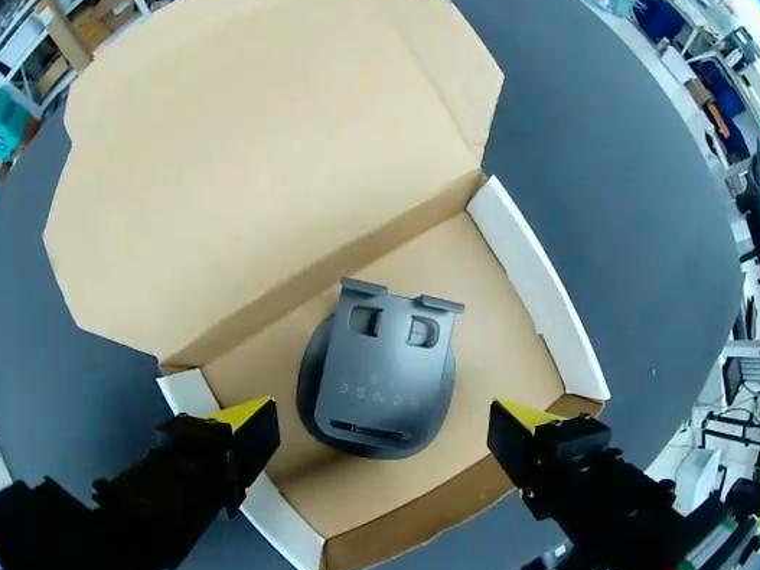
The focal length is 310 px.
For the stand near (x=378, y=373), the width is 8.1 cm.
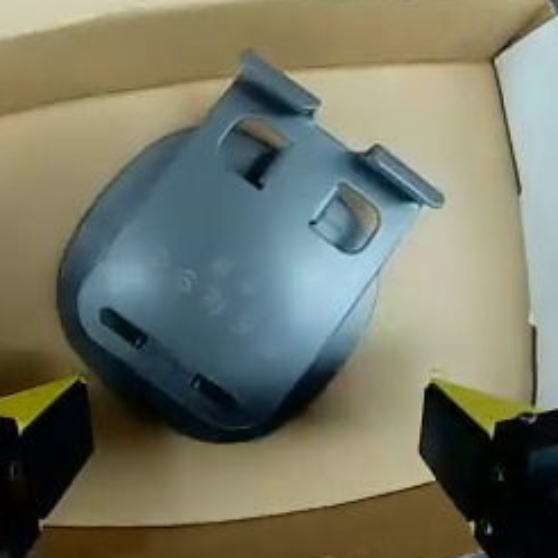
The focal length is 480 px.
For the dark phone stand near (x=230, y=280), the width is 8.0 cm.
